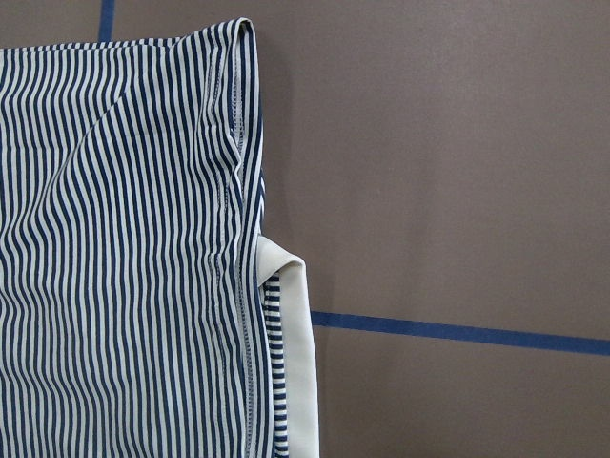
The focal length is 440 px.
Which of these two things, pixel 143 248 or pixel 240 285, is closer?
pixel 240 285

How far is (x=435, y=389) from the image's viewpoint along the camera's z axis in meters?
0.289

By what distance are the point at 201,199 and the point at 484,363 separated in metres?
0.215

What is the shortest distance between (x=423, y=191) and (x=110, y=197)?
0.213 m

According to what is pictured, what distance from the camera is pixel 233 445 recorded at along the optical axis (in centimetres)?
28.7

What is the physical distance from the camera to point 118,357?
0.296m

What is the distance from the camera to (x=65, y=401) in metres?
0.303

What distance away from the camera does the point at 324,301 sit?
295 millimetres

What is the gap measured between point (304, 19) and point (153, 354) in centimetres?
25.1

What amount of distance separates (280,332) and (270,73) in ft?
0.577

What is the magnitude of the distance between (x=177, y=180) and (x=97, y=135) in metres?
0.063

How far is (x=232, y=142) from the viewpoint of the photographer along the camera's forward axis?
0.933ft

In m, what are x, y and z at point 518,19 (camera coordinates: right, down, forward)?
(0.142, -0.140, 0.295)

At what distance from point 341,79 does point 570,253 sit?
190 millimetres

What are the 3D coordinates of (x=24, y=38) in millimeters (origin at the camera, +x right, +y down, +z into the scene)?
(-205, -137, 319)

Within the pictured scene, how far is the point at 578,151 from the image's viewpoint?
0.289 metres

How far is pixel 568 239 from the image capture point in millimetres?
287

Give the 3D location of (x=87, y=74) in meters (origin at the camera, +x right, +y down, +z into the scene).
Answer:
(-0.152, -0.106, 0.306)

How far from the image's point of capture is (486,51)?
11.64 inches

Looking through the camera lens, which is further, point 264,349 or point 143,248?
point 143,248
